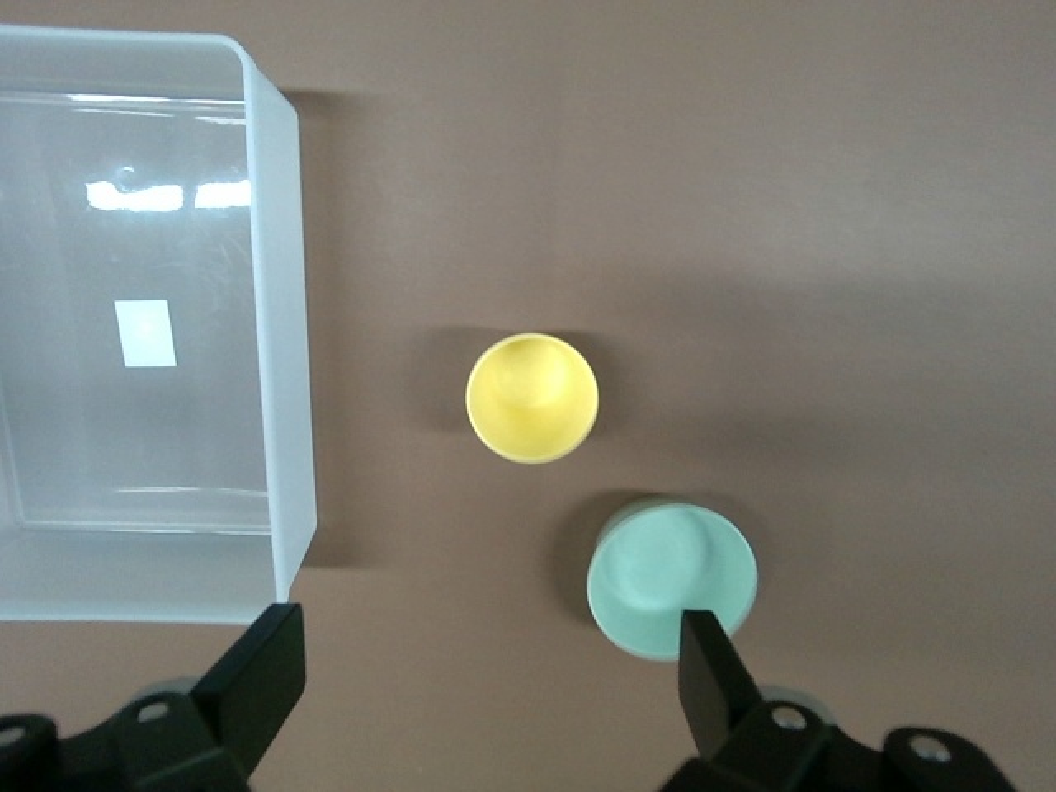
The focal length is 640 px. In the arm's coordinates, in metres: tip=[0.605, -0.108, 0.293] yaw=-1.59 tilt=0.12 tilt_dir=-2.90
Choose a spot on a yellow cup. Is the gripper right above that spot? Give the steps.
Yellow cup: at (533, 386)
Spot straight below the gripper: (504, 412)
Error right in the image ≈ 0.020 m
Error up in the image ≈ 0.014 m
Image right, in the arm's axes = (cos(yaw), sin(yaw)) = (cos(-1.59), sin(-1.59)) = (-0.019, -1.000)
Image up, in the arm's axes = (-sin(yaw), cos(yaw)) = (1.000, -0.019)
Move = error right * image right + error up * image up = 0.020 * (-0.019, -1.000) + 0.014 * (1.000, -0.019) = (0.014, -0.020) m
Target = tip + move = (0.605, -0.108) + (0.014, -0.020) = (0.619, -0.128) m
Length of the move = sqrt(0.014^2 + (-0.020)^2) = 0.024 m
Lined up (within 0.02 m)? 0.024 >= 0.02, so no
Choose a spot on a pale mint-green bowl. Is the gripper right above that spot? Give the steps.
Pale mint-green bowl: at (669, 556)
Spot straight below the gripper: (504, 412)
Error right in the image ≈ 0.121 m
Error up in the image ≈ -0.121 m
Image right, in the arm's axes = (cos(yaw), sin(yaw)) = (cos(-1.59), sin(-1.59)) = (-0.019, -1.000)
Image up, in the arm's axes = (-sin(yaw), cos(yaw)) = (1.000, -0.019)
Move = error right * image right + error up * image up = 0.121 * (-0.019, -1.000) + (-0.121) * (1.000, -0.019) = (-0.123, -0.119) m
Target = tip + move = (0.605, -0.108) + (-0.123, -0.119) = (0.482, -0.227) m
Length of the move = sqrt((-0.123)^2 + (-0.119)^2) = 0.171 m
Lined up (within 0.02 m)? 0.171 >= 0.02, so no
